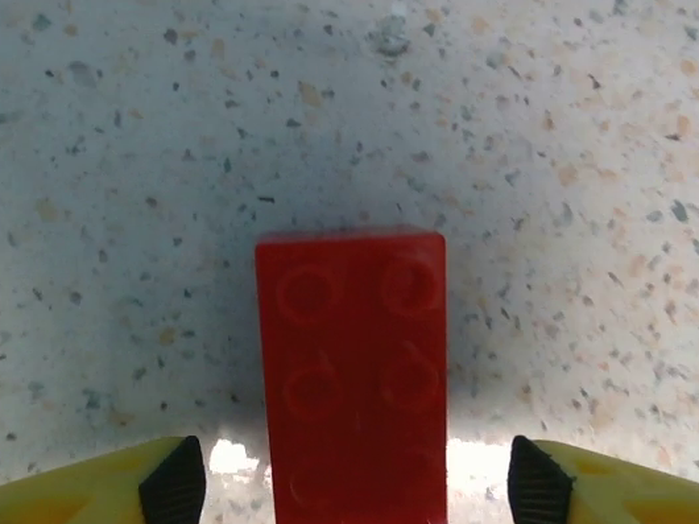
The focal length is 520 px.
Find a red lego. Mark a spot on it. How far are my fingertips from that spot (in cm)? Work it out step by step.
Where the fingertips would meet: pixel (356, 465), depth ~ 9.3 cm
Red lego: pixel (351, 302), depth ~ 8.5 cm
Ahead = object depth - fingertip depth = 8.5 - 9.3 = -0.8 cm
Right of the fingertips ~ -0.1 cm
Down from the fingertips ~ -3.0 cm
Straight-line distance = sqrt(ahead**2 + right**2 + down**2) = sqrt((-0.8)**2 + (-0.1)**2 + (-3.0)**2) = 3.1 cm
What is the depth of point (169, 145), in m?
0.095
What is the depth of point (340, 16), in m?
0.095
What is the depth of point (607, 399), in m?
0.116
